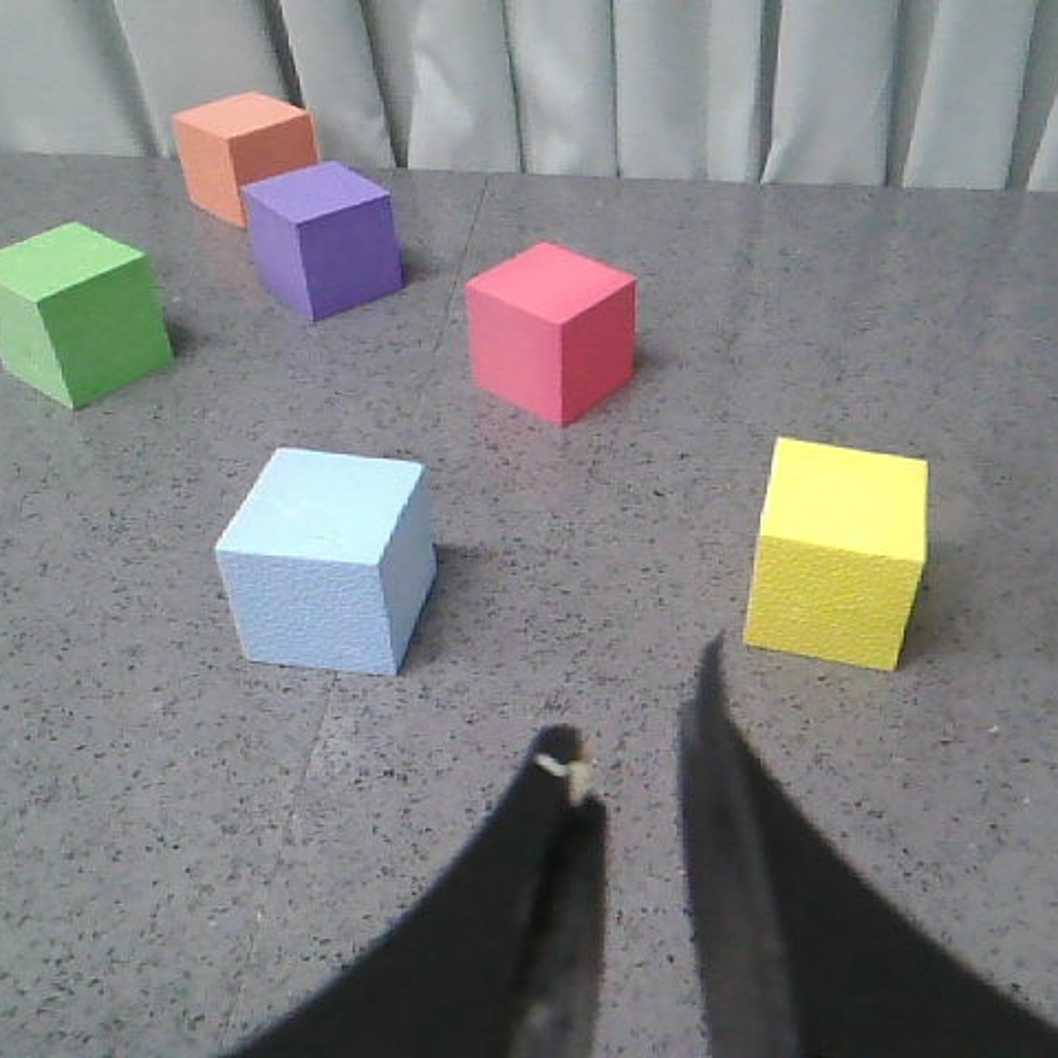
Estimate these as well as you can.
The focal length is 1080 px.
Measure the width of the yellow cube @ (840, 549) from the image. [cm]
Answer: 5.8 centimetres wide.
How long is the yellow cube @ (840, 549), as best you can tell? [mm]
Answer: I make the yellow cube @ (840, 549) about 83 millimetres.
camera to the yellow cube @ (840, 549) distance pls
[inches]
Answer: Its depth is about 15.4 inches.
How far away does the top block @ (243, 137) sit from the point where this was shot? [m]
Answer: It's 0.665 metres away.
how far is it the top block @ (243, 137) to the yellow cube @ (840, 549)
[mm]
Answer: 476 millimetres
